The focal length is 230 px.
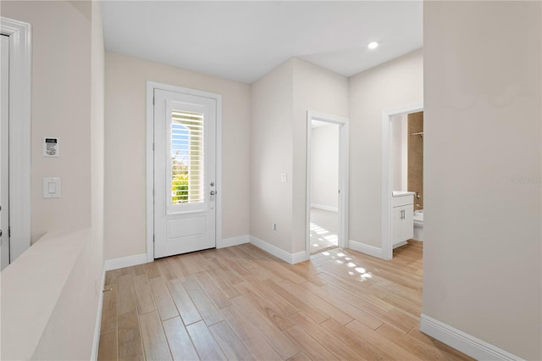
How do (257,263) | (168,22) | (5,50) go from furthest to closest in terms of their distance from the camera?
1. (257,263)
2. (168,22)
3. (5,50)

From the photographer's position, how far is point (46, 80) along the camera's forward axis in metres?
1.40

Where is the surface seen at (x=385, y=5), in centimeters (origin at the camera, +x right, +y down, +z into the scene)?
(107, -163, 219)

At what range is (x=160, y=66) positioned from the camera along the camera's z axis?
3.33 metres

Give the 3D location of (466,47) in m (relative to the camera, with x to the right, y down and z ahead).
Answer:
(1.38, -0.95, 1.66)

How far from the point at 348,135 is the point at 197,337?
336 centimetres

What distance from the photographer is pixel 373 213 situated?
3.51m

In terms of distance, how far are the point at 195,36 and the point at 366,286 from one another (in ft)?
11.2

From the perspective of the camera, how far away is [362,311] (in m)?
2.15

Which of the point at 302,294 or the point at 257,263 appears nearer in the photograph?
the point at 302,294

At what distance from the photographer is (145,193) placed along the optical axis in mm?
3225

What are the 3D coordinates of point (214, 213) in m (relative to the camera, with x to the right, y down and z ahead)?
(-0.92, 0.55, 3.83)

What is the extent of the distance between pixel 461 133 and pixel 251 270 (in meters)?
2.59

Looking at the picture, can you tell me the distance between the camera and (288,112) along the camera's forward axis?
3260 mm

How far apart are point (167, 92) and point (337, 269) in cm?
339

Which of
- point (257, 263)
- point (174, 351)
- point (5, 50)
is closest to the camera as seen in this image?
point (5, 50)

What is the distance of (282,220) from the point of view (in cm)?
342

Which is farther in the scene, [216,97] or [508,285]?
[216,97]

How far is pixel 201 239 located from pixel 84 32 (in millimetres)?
2917

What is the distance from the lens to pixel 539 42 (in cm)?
138

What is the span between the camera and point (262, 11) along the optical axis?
7.47ft

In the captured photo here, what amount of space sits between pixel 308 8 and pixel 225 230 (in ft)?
10.5
